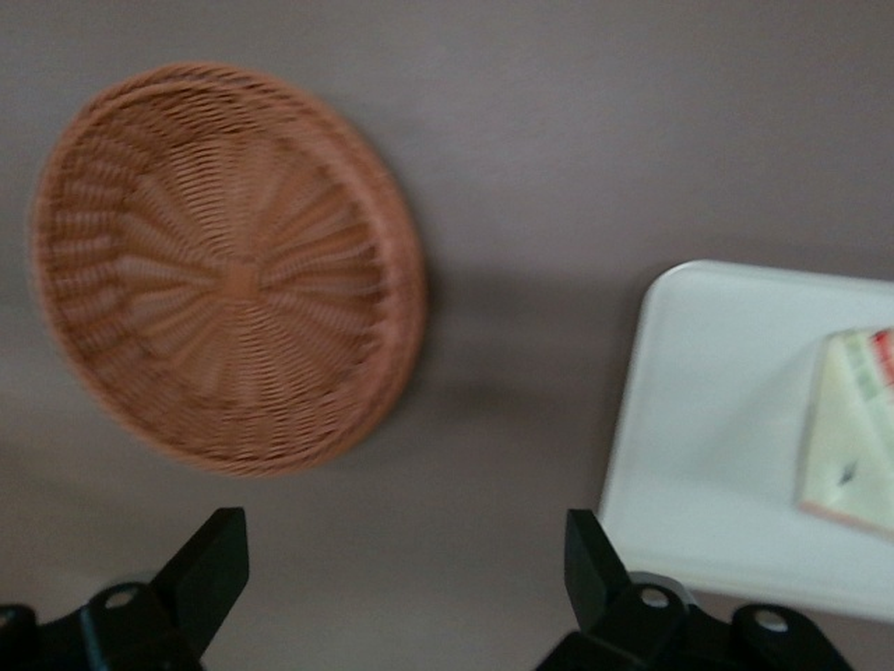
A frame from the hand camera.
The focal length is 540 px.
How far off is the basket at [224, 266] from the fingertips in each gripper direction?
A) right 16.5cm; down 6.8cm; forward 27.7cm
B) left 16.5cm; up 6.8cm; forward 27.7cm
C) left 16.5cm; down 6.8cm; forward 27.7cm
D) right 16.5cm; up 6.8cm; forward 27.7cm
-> B
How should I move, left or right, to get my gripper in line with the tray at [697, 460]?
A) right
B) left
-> A
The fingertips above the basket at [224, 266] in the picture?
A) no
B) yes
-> A
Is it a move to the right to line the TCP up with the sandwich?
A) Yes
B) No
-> A
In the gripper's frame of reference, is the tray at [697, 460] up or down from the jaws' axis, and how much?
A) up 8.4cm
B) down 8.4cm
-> B
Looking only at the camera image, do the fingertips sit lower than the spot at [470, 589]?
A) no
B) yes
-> A
